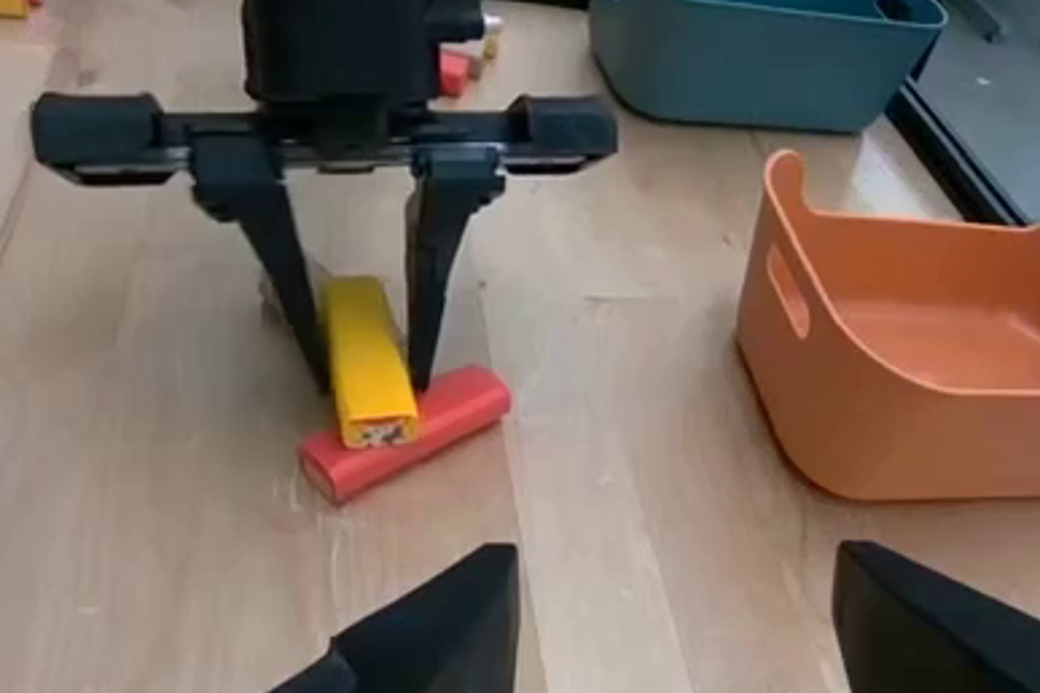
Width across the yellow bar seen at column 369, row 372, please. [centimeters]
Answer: 2 cm
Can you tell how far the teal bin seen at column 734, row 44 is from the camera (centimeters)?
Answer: 48 cm
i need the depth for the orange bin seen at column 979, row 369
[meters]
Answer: 0.41 m
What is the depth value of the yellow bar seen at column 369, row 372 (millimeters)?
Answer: 297 mm
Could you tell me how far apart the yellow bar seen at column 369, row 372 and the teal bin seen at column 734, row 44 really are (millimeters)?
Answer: 306 mm
